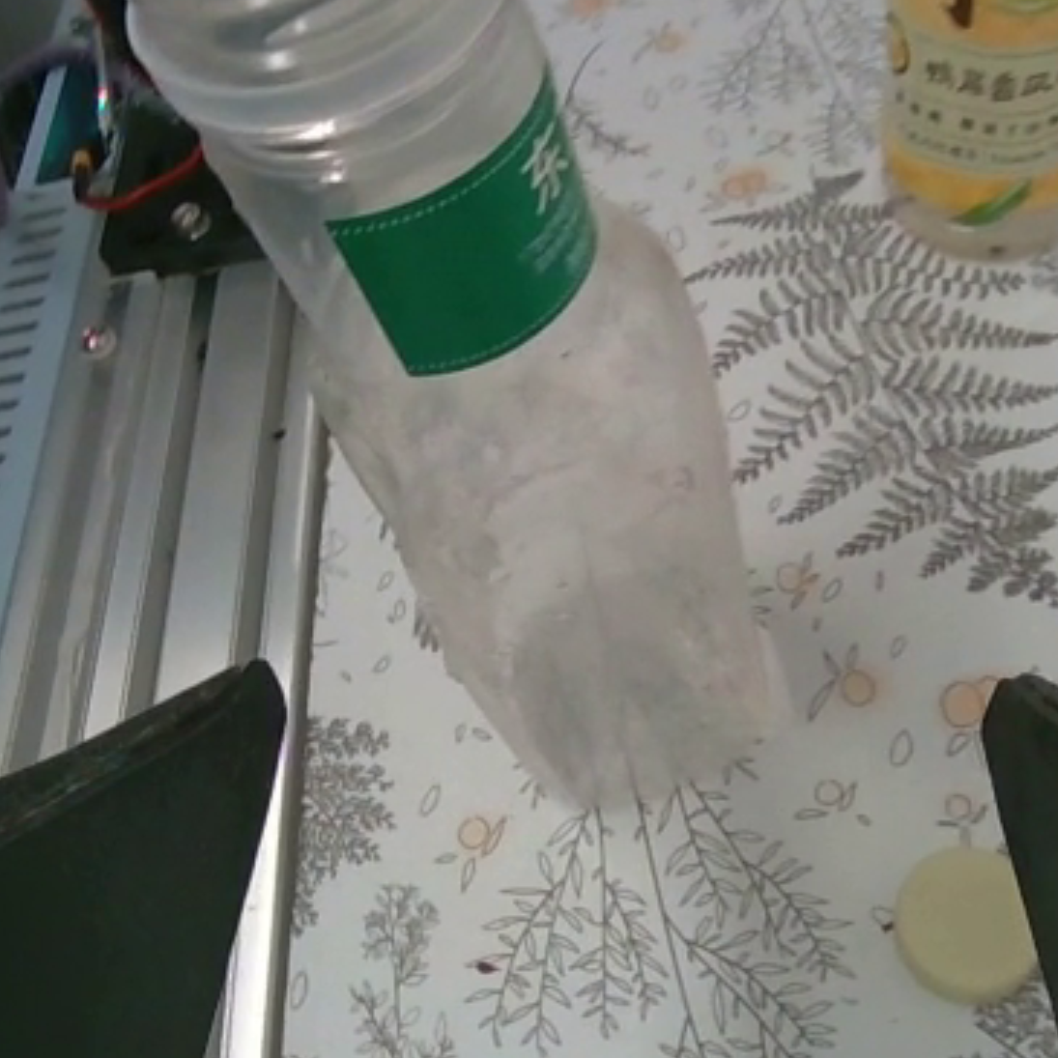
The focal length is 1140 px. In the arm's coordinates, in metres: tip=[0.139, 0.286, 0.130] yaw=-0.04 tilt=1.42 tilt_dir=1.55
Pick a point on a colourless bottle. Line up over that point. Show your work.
Colourless bottle: at (523, 442)
Spot straight below the gripper: (719, 922)
Gap right in the picture ~ -0.013 m
Gap up in the picture ~ 0.036 m
Picture right, in the arm's axes = (cos(yaw), sin(yaw)) = (cos(-0.04), sin(-0.04)) = (0.999, -0.040)
Picture up, in the arm's axes = (-sin(yaw), cos(yaw)) = (0.040, 0.999)
Move = gap right * picture right + gap up * picture up = -0.013 * (0.999, -0.040) + 0.036 * (0.040, 0.999) = (-0.012, 0.036) m
Target = tip + move = (0.139, 0.286) + (-0.012, 0.036) = (0.127, 0.322) m
Distance to move = sqrt((-0.012)**2 + 0.036**2) = 0.038 m
Lined up to begin with (within 0.02 m)? 0.038 >= 0.02, so no
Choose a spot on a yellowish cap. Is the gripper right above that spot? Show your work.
Yellowish cap: at (966, 923)
Spot straight below the gripper: (719, 922)
Gap right in the picture ~ 0.052 m
Gap up in the picture ~ -0.004 m
Picture right, in the arm's axes = (cos(yaw), sin(yaw)) = (cos(-0.04), sin(-0.04)) = (0.999, -0.040)
Picture up, in the arm's axes = (-sin(yaw), cos(yaw)) = (0.040, 0.999)
Move = gap right * picture right + gap up * picture up = 0.052 * (0.999, -0.040) + (-0.004) * (0.040, 0.999) = (0.052, -0.006) m
Target = tip + move = (0.139, 0.286) + (0.052, -0.006) = (0.191, 0.280) m
Distance to move = sqrt(0.052**2 + (-0.006)**2) = 0.052 m
Lined up (within 0.02 m)? 0.052 >= 0.02, so no
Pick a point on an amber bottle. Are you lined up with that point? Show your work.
Amber bottle: at (1007, 36)
Spot straight below the gripper: (719, 922)
Gap right in the picture ~ 0.081 m
Gap up in the picture ~ 0.177 m
Picture right, in the arm's axes = (cos(yaw), sin(yaw)) = (cos(-0.04), sin(-0.04)) = (0.999, -0.040)
Picture up, in the arm's axes = (-sin(yaw), cos(yaw)) = (0.040, 0.999)
Move = gap right * picture right + gap up * picture up = 0.081 * (0.999, -0.040) + 0.177 * (0.040, 0.999) = (0.088, 0.174) m
Target = tip + move = (0.139, 0.286) + (0.088, 0.174) = (0.227, 0.460) m
Distance to move = sqrt(0.088**2 + 0.174**2) = 0.195 m
Lined up (within 0.02 m)? 0.195 >= 0.02, so no
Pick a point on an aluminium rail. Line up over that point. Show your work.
Aluminium rail: at (88, 586)
Spot straight below the gripper: (719, 922)
Gap right in the picture ~ -0.177 m
Gap up in the picture ~ 0.099 m
Picture right, in the arm's axes = (cos(yaw), sin(yaw)) = (cos(-0.04), sin(-0.04)) = (0.999, -0.040)
Picture up, in the arm's axes = (-sin(yaw), cos(yaw)) = (0.040, 0.999)
Move = gap right * picture right + gap up * picture up = -0.177 * (0.999, -0.040) + 0.099 * (0.040, 0.999) = (-0.173, 0.106) m
Target = tip + move = (0.139, 0.286) + (-0.173, 0.106) = (-0.034, 0.392) m
Distance to move = sqrt((-0.173)**2 + 0.106**2) = 0.203 m
Lined up to begin with (within 0.02 m)? 0.203 >= 0.02, so no
